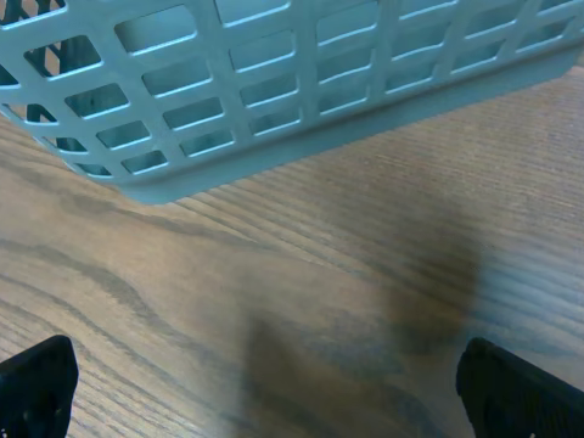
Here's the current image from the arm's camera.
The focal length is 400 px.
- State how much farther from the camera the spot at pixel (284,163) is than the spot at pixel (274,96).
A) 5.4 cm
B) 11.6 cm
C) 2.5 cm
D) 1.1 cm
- A)
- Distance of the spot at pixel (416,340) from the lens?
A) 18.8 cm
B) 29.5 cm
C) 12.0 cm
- A)
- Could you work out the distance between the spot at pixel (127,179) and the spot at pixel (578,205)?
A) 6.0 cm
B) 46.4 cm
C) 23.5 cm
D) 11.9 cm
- C)
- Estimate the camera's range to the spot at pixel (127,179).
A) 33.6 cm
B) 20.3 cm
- B)
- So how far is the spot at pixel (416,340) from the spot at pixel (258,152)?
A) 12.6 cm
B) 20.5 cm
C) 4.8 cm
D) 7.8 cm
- A)
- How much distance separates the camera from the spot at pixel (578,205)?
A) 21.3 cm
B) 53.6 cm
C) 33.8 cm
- A)
